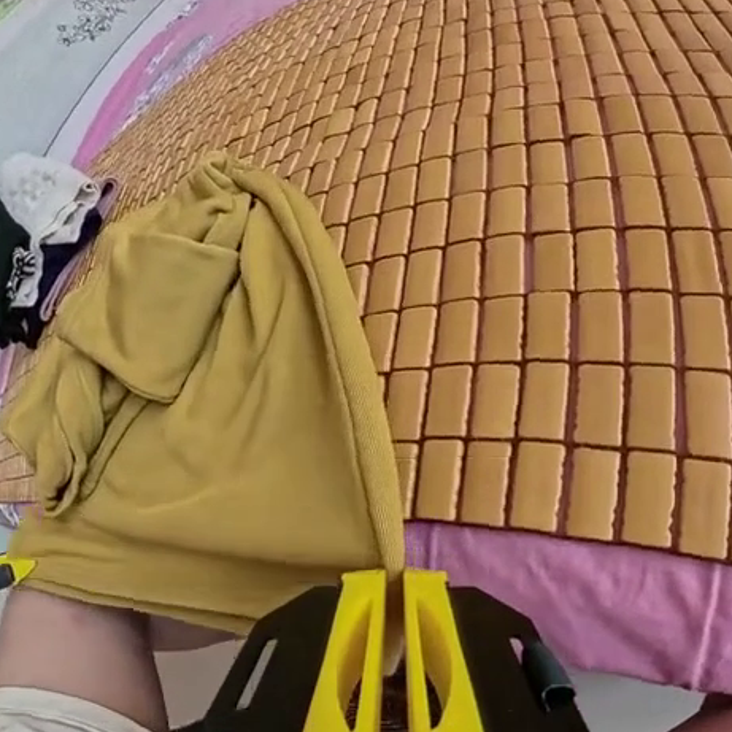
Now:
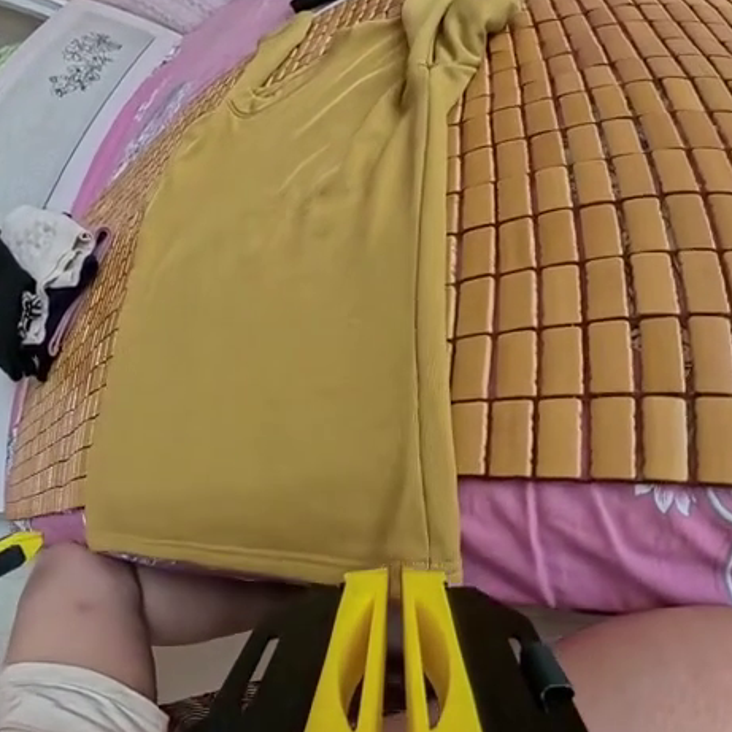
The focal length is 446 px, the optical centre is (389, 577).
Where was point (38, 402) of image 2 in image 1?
[27, 371]
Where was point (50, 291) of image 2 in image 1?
[45, 247]
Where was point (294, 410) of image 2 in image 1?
[392, 415]
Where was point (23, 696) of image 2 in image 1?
[14, 728]
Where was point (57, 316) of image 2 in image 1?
[52, 275]
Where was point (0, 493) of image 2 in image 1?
out of view
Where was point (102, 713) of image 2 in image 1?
out of view
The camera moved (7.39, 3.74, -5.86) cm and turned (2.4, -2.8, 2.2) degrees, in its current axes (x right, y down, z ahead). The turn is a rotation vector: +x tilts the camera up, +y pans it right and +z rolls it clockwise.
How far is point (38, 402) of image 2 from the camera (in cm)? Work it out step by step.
Same point in image 1: (27, 371)
Lens distortion: too large to triangulate
Depth ≈ 72.7 cm
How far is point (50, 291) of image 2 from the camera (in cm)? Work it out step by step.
Same point in image 1: (45, 247)
Lens distortion: too large to triangulate
Depth ≈ 55.3 cm
